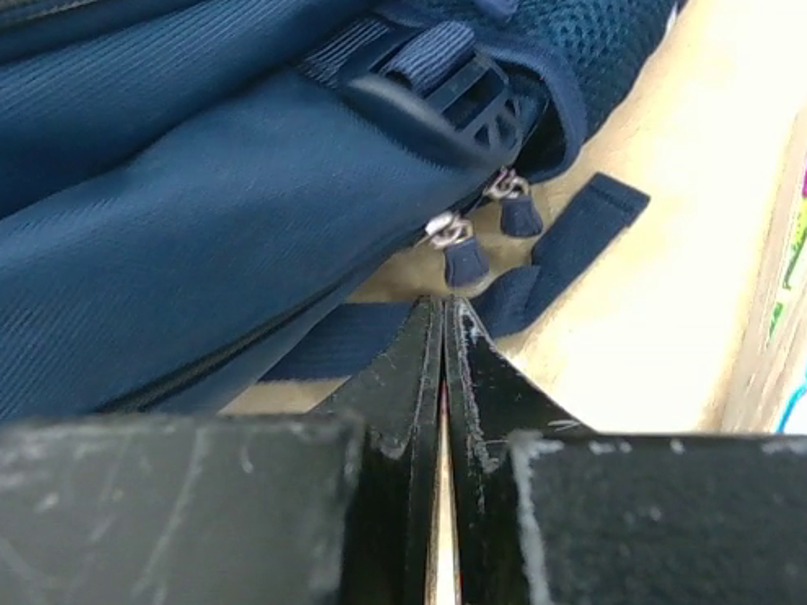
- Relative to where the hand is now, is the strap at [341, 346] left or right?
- left
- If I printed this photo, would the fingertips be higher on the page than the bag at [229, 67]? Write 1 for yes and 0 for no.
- 0
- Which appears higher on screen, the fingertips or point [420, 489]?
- the fingertips
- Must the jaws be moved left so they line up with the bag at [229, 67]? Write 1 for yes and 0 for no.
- 1
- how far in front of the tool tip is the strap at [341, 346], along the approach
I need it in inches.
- 0.6 in
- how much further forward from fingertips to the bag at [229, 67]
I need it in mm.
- 18 mm
